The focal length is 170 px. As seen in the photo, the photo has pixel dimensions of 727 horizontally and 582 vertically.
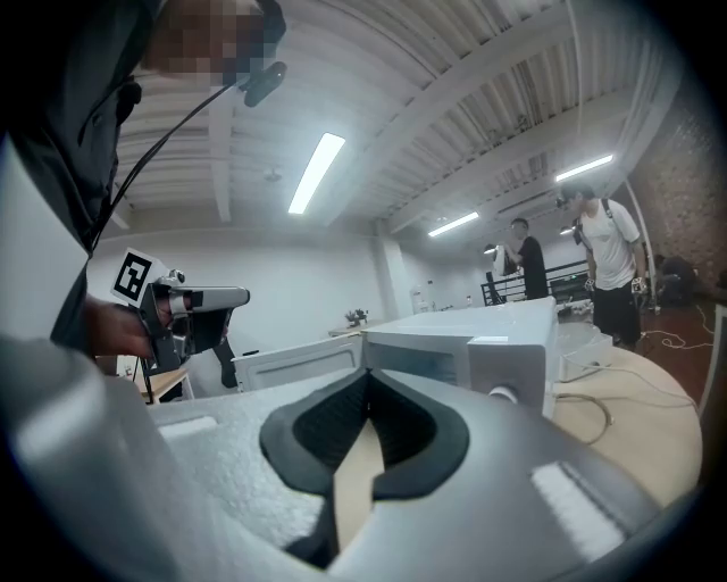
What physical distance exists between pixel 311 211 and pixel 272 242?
950 mm

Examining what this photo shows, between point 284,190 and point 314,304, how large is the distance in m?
1.888

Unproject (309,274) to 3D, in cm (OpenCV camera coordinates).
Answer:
(-101.1, -21.9, 290.9)

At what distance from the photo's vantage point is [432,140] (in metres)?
1.759

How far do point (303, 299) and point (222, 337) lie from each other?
106.46 inches

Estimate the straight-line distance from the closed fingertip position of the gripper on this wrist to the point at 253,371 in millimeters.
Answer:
384

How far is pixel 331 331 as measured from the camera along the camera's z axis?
288.5cm

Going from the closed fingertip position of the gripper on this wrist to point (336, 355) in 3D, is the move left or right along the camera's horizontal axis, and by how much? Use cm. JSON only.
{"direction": "left", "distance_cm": 7.6}

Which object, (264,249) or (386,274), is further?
(386,274)

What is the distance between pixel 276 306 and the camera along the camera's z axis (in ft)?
8.247

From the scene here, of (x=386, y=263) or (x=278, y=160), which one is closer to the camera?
(x=278, y=160)

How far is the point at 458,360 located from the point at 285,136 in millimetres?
2336

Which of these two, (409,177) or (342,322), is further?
(342,322)

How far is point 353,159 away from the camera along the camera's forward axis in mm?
1979

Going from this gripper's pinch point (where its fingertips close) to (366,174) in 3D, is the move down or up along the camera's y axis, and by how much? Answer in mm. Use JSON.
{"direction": "up", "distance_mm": 1464}

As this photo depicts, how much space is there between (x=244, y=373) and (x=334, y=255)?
3.056 m

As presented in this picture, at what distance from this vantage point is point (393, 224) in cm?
376.3

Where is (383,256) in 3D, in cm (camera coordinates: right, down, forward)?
(34.9, -68.0, 375.4)

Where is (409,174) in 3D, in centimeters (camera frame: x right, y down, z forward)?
(67.3, -181.1, 244.6)

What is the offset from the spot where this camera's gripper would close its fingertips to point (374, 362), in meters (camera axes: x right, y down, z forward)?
(0.027, 0.167, 0.374)

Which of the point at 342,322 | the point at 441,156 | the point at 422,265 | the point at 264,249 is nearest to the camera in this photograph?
the point at 441,156

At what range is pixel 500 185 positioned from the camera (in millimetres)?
2848

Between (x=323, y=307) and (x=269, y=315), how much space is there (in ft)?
2.951

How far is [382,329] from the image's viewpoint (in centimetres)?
47.0

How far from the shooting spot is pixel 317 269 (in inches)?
118.18

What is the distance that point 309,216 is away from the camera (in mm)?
3059

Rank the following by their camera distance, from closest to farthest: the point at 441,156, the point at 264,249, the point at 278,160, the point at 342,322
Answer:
the point at 278,160
the point at 441,156
the point at 264,249
the point at 342,322
